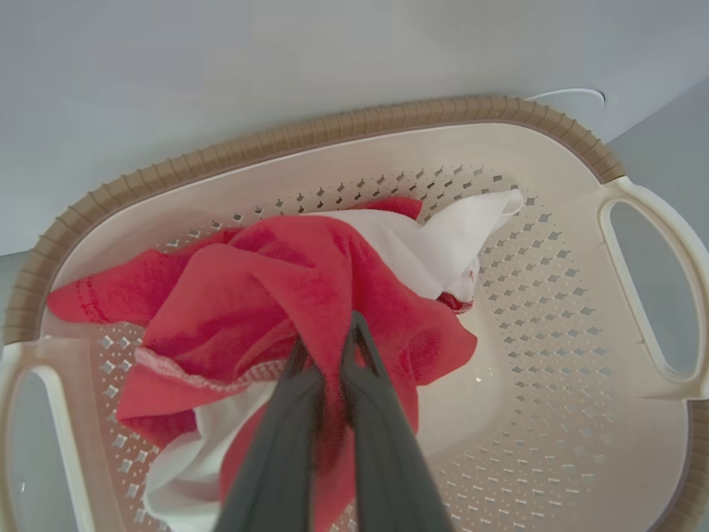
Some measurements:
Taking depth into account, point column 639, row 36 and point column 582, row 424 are 8.1 inches apart.
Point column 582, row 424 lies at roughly 8.4 inches from the camera.
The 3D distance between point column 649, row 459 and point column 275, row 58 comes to 9.7 inches.
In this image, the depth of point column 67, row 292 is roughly 5.8 inches.
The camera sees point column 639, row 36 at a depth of 6.3 inches.
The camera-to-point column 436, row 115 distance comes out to 6.9 inches.
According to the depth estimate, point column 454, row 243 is 7.6 inches from the camera.
